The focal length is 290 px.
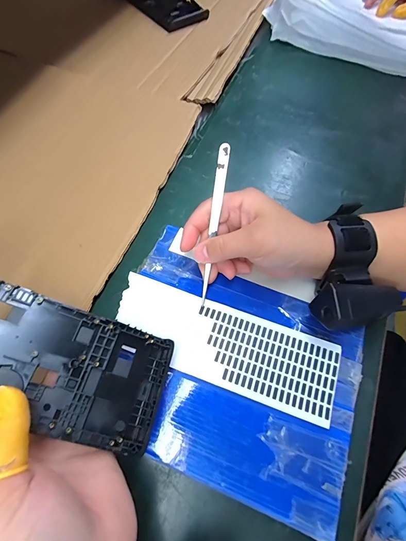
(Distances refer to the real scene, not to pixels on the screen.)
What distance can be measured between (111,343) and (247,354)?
0.109 meters

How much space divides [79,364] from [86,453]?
0.053 meters

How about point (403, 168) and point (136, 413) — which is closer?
point (136, 413)

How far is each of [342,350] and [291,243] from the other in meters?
0.106

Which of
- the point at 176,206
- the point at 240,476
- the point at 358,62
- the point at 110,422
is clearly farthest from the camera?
the point at 358,62

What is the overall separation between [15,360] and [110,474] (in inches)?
3.42

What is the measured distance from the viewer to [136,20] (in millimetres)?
468

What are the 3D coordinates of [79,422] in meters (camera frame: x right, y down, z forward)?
(-0.074, 0.091, 0.172)

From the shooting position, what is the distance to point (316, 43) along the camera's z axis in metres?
0.455

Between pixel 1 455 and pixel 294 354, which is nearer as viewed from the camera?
pixel 1 455

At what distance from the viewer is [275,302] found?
264mm

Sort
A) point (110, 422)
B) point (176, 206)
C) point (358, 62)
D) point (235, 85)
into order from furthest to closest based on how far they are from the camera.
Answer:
point (358, 62), point (235, 85), point (176, 206), point (110, 422)

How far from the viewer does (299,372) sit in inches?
9.21

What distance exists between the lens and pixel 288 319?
256 mm

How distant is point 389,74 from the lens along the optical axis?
0.457 meters

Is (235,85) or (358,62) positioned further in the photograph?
(358,62)

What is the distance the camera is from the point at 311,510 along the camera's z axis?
19.7 cm

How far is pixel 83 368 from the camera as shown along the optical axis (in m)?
0.185

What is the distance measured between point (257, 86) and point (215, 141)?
0.139 metres

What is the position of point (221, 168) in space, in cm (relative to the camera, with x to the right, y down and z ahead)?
(1.5, -8.2, 23.2)

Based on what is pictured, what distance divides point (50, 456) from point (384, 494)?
0.253m

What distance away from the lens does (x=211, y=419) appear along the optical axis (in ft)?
0.720

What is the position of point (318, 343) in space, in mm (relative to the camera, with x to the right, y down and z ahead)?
(98, 62, 243)
